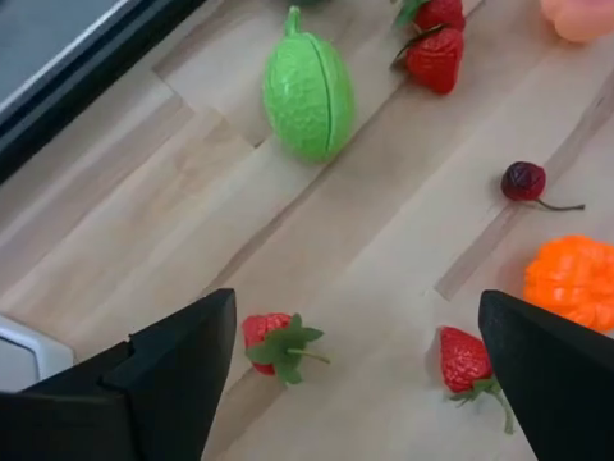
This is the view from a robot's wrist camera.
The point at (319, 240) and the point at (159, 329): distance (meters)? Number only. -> 0.166
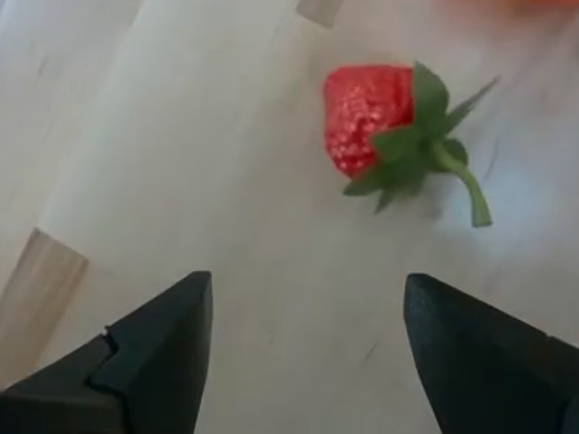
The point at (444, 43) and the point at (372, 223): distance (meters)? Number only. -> 0.054
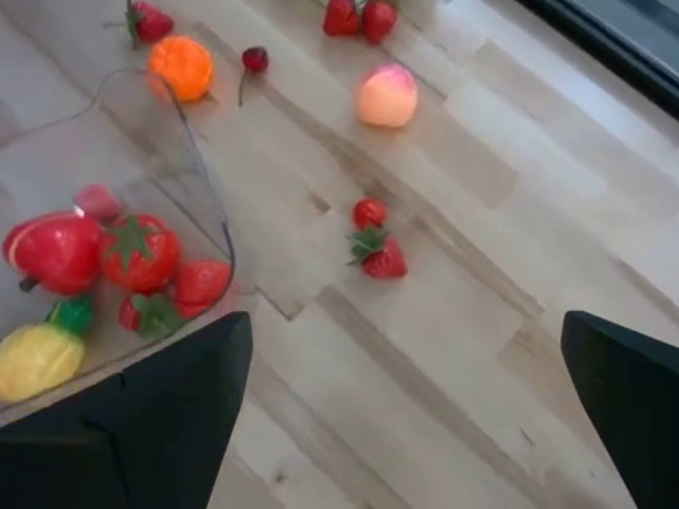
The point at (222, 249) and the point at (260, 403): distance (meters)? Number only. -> 0.122
